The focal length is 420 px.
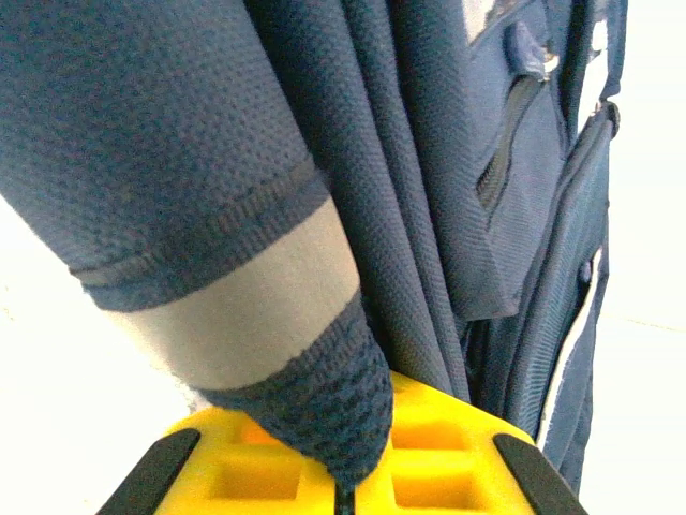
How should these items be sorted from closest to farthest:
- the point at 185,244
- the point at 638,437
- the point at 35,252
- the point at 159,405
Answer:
the point at 185,244
the point at 35,252
the point at 159,405
the point at 638,437

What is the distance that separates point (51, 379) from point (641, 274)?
0.757 meters

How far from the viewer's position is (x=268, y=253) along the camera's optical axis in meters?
0.047

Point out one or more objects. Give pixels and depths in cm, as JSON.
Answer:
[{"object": "navy strap", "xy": [161, 161], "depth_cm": 4.2}]

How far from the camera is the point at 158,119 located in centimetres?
4.1

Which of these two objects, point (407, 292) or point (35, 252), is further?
point (35, 252)

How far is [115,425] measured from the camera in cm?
13.0

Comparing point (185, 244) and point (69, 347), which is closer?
point (185, 244)

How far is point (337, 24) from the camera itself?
0.059 m

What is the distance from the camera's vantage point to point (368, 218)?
0.070m

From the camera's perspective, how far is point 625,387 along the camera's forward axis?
0.690 metres

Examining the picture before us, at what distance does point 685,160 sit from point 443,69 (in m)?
0.543

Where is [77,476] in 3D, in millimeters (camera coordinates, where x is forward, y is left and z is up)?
(124, 79, -66)

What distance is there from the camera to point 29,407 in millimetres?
111

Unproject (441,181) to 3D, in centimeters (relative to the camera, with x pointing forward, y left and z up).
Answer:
(9.0, -2.1, 1.6)

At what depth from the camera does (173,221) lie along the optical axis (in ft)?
0.141

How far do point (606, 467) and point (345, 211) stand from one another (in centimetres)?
76.8
